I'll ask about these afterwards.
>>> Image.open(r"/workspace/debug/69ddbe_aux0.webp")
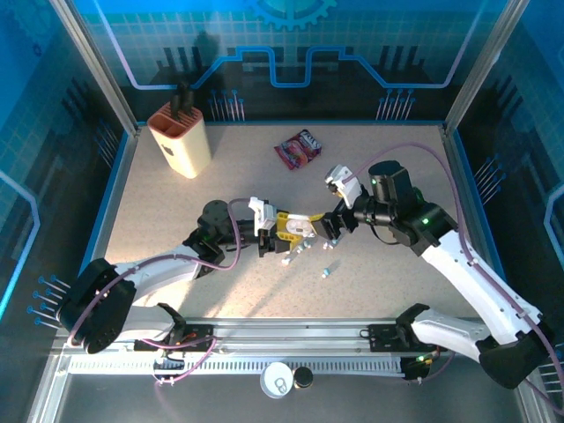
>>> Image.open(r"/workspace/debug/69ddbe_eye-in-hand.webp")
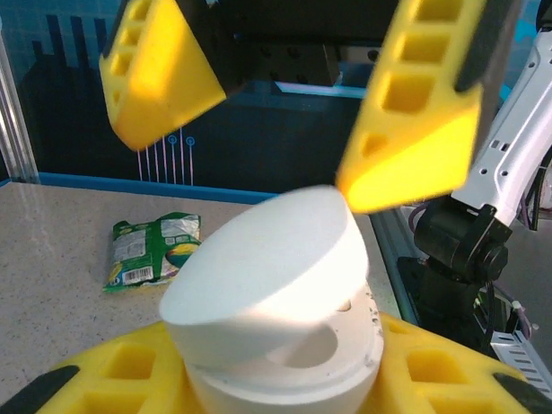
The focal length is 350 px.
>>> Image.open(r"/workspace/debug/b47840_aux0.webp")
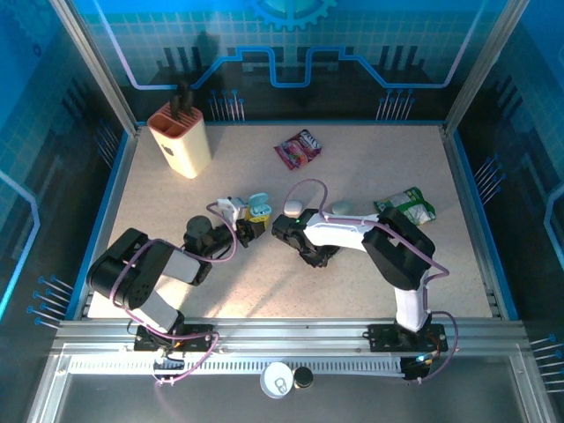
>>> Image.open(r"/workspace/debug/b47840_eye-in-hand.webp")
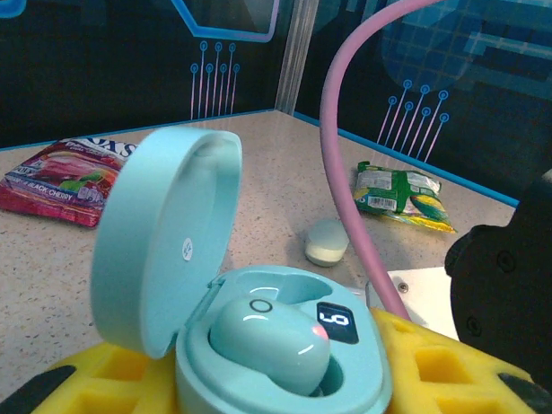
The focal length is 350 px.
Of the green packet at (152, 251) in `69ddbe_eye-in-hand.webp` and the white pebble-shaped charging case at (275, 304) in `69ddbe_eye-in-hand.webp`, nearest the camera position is the white pebble-shaped charging case.
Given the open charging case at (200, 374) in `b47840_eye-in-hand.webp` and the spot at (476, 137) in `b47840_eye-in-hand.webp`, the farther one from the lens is the spot at (476, 137) in `b47840_eye-in-hand.webp`.
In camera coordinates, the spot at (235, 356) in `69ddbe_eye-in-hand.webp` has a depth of 55 millimetres.
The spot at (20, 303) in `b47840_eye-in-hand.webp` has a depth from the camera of 244 millimetres.
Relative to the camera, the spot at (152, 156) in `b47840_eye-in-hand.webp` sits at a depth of 53 millimetres.
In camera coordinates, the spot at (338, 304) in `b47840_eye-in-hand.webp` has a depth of 80 millimetres.
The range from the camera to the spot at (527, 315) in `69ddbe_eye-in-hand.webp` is 442 millimetres.
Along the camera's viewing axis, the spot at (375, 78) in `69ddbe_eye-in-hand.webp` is 85 millimetres out.
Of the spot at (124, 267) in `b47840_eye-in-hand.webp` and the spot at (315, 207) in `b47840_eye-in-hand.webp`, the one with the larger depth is the spot at (315, 207) in `b47840_eye-in-hand.webp`.
